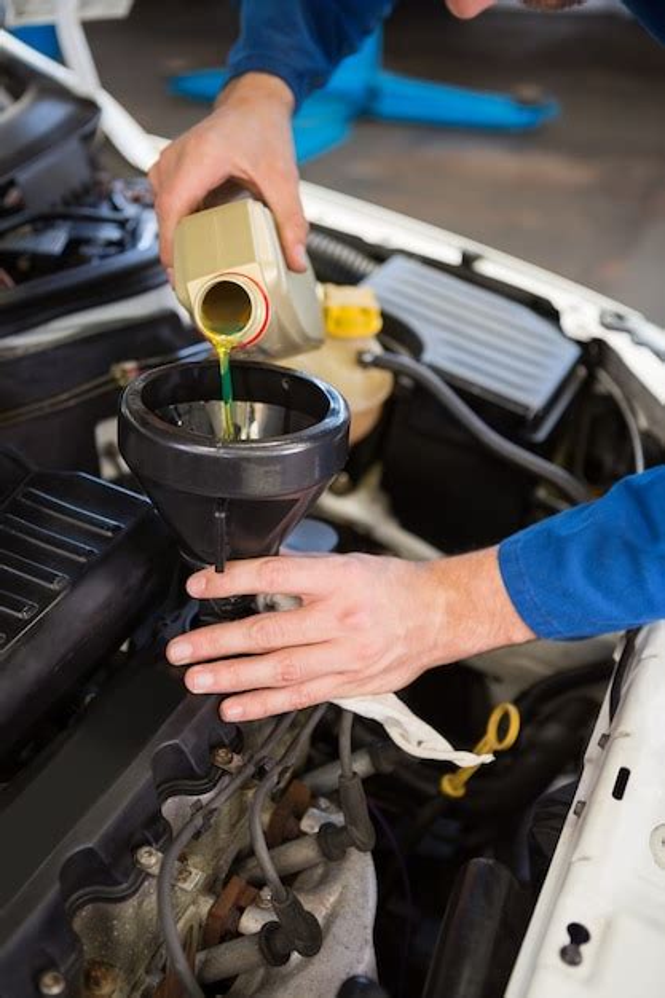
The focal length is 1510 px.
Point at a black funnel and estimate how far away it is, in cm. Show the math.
Position in the image: (236, 469)
Endpoints: (120, 448), (345, 456)
Size in the image = √((345 − 120)² + (456 − 448)²) = 225 px
Real size ≈ 15.0 cm
Distance = focal length × real size / size in the image = 1510 × 15.0 / 225 = 100.7 cm
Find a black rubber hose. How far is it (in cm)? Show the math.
Position in the image: (480, 424)
Endpoints: (367, 353), (587, 501)
Size in the image = √((587 − 367)² + (501 − 353)²) = 265 px
Real size ≈ 23.9 cm
Distance = focal length × real size / size in the image = 1510 × 23.9 / 265 = 136.2 cm
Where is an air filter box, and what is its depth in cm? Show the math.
Position in the image: (490, 383)
Endpoints: (464, 281), (471, 546)
Size in the image = √((471 − 464)² + (546 − 281)²) = 265 px
Real size ≈ 25.2 cm
Distance = focal length × real size / size in the image = 1510 × 25.2 / 265 = 143.6 cm
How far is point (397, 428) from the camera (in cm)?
143.1
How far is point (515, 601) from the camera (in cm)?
110.5
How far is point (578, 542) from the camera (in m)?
1.093
